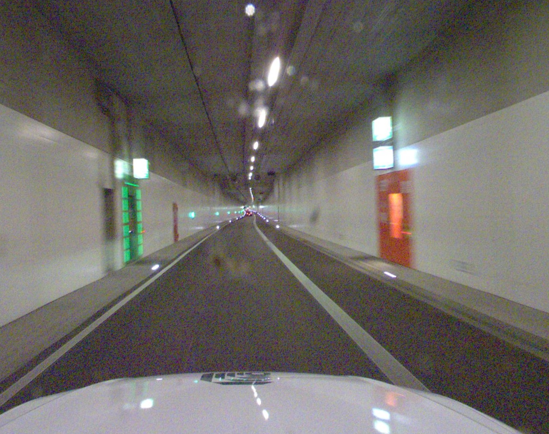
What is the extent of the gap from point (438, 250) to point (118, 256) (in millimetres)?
7854

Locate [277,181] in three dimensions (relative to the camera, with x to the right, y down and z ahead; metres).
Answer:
(0.11, -4.15, 51.73)

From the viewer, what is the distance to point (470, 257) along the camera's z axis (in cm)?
840

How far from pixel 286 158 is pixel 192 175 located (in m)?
6.65

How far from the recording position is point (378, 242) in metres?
13.6

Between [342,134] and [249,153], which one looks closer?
[342,134]

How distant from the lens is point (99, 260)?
31.4ft

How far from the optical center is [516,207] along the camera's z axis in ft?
23.1

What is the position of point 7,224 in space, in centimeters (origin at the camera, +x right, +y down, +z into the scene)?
(-374, 11, 564)

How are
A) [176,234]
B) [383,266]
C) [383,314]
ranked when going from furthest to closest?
[176,234] > [383,266] > [383,314]

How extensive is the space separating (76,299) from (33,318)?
1.72 metres

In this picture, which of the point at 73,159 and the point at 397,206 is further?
the point at 397,206

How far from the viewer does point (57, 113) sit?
24.5 feet

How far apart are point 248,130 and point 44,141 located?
36.8ft

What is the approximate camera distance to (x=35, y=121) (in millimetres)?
6606

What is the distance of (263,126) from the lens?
17.6 meters

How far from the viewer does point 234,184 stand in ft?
199

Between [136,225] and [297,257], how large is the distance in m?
5.39

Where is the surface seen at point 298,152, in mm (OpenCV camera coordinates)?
(1275, -3851, 26000)

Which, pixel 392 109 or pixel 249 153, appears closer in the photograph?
pixel 392 109

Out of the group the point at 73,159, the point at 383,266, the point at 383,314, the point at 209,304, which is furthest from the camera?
the point at 383,266

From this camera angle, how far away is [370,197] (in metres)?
14.3

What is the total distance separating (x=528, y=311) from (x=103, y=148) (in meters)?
9.05
